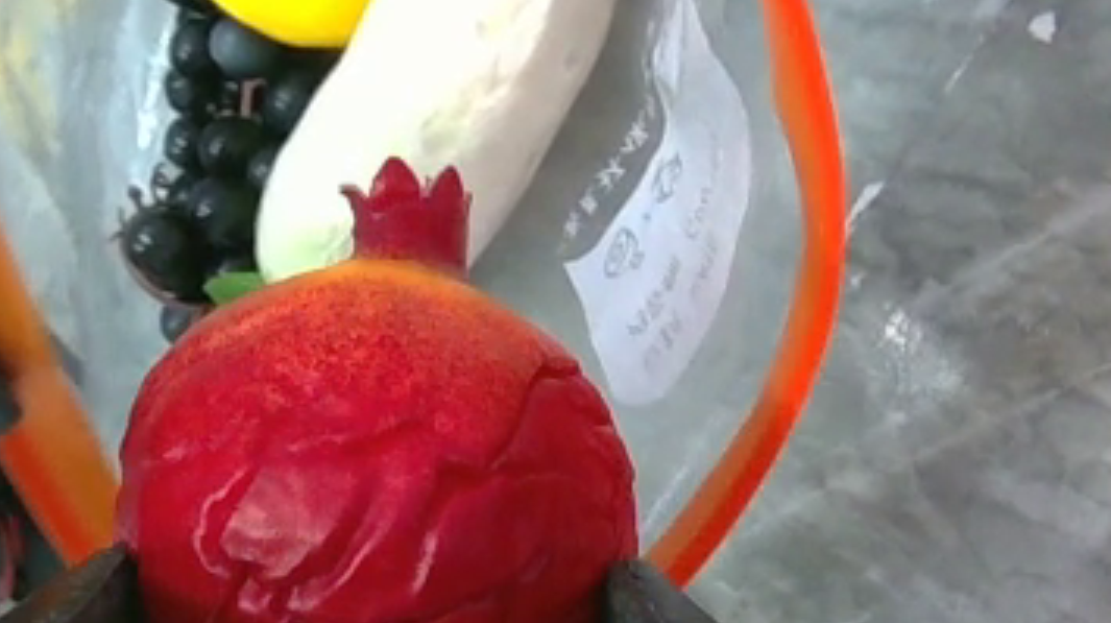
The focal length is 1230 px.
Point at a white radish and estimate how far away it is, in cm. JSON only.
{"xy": [483, 29], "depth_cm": 24.7}
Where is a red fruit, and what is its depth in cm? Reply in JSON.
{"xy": [377, 514], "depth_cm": 12.3}
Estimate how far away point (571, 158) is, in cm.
30.9
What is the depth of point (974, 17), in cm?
24.3
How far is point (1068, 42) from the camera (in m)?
0.234
